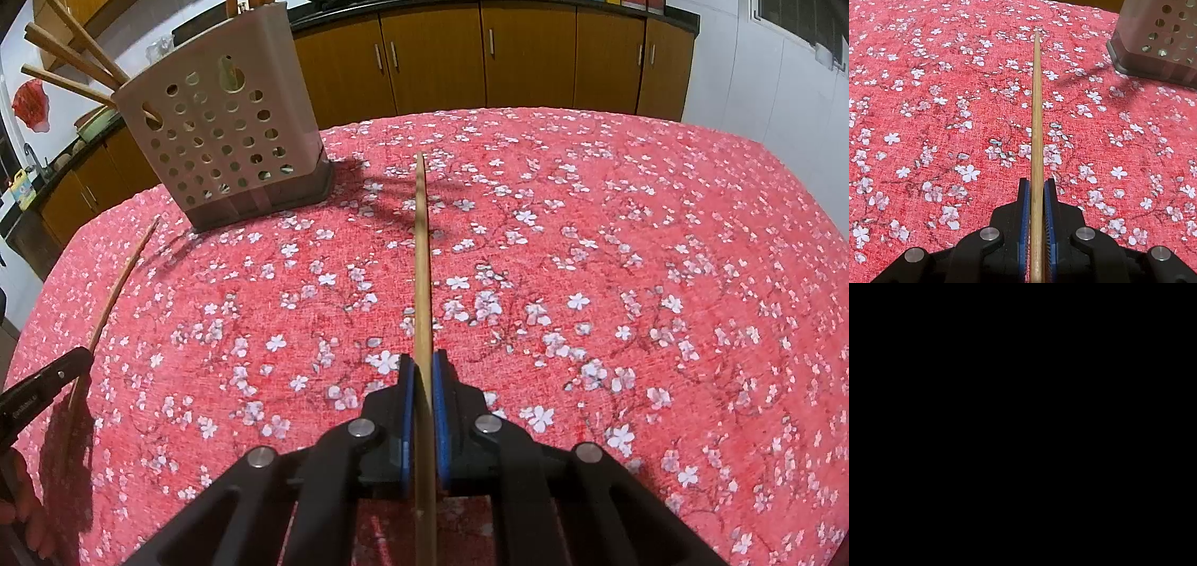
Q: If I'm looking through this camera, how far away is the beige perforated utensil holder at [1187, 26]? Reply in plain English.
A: That's 16.0 cm.
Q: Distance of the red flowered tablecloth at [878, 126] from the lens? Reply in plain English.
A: The red flowered tablecloth at [878, 126] sits about 14.6 cm away.
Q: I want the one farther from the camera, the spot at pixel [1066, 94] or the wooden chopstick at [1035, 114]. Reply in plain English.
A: The spot at pixel [1066, 94], by depth.
